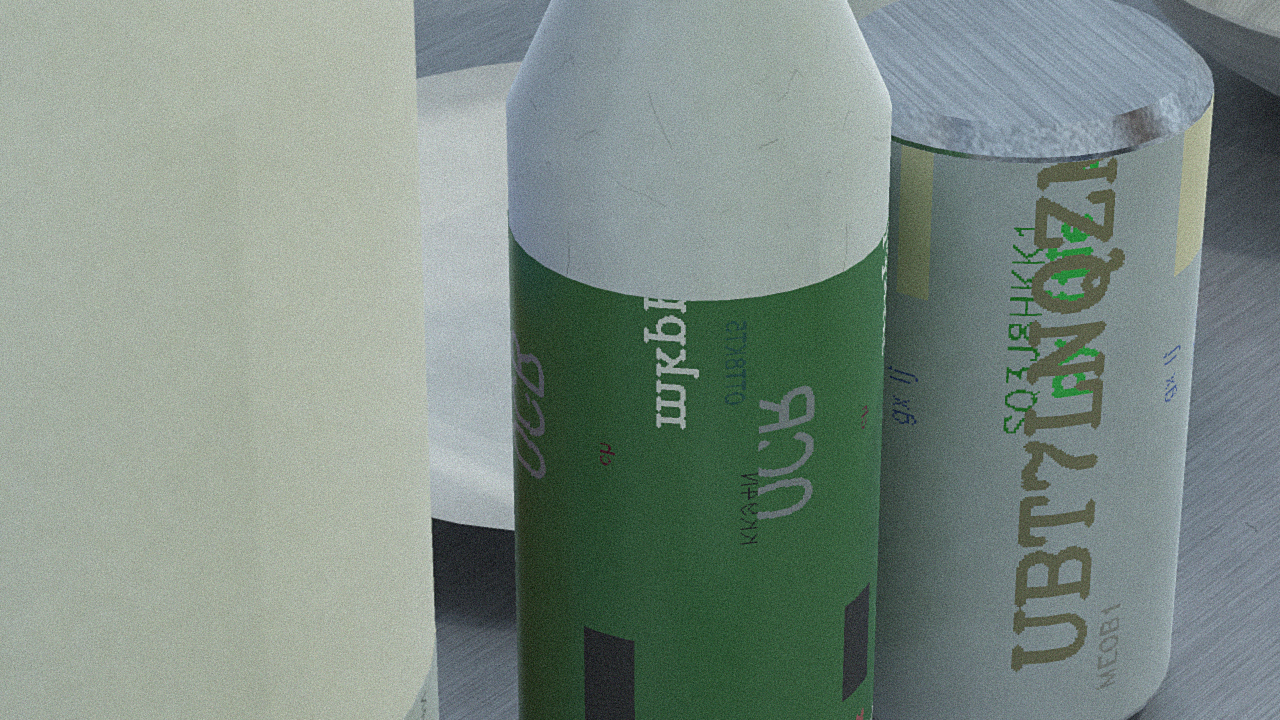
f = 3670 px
> Next, the distance between pixel (908, 175) and the can seen at (1035, 354). (Unit: cm)
3.7 centimetres
> Is it the can seen at (1035, 354) or pixel (87, 428) that's farther from the camera?
The can seen at (1035, 354)
> Between pixel (87, 428) and pixel (643, 653), how far is it? (Unit: cm)
25.7 centimetres
